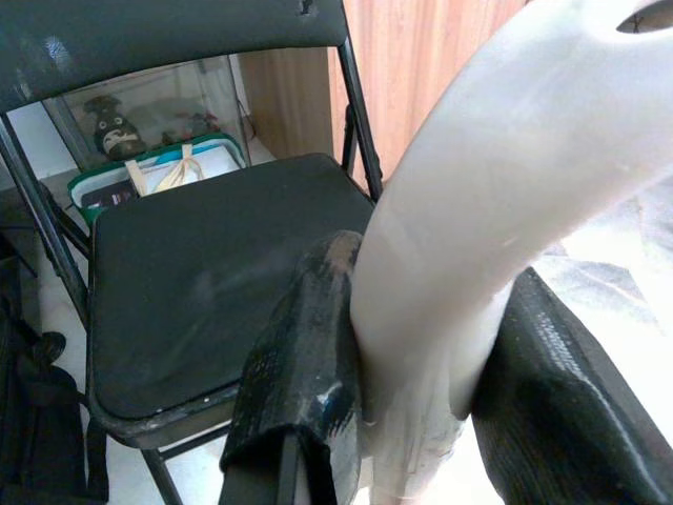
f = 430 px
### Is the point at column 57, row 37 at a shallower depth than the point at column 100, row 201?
yep

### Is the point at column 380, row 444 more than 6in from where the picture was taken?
nope

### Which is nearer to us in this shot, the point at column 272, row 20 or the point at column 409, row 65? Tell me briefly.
Should be the point at column 272, row 20.

